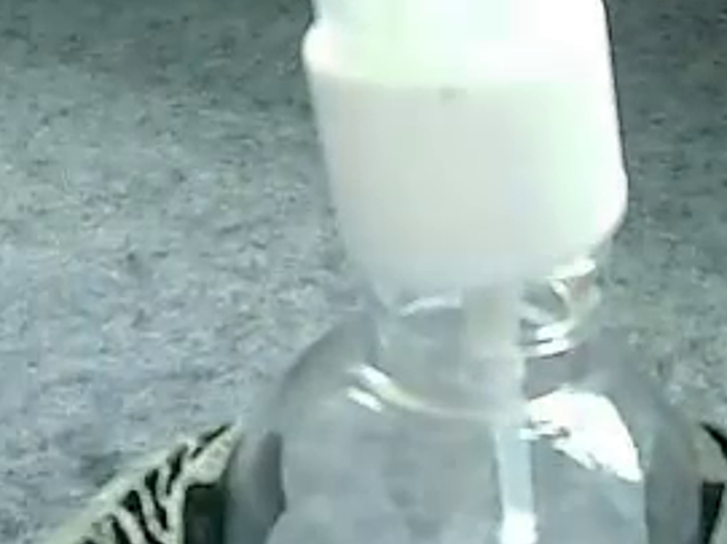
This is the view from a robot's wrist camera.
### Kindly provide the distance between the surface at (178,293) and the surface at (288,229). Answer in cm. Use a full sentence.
Measured in 3D, the distance from the surface at (178,293) to the surface at (288,229) is 3.5 cm.

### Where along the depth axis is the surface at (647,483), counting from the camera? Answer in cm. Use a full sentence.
Looking through the camera, the surface at (647,483) is about 9.5 cm away.

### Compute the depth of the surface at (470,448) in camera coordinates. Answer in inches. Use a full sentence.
The depth of the surface at (470,448) is 3.5 in.

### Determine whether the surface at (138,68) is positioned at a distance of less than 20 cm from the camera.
No.

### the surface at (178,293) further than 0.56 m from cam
No.

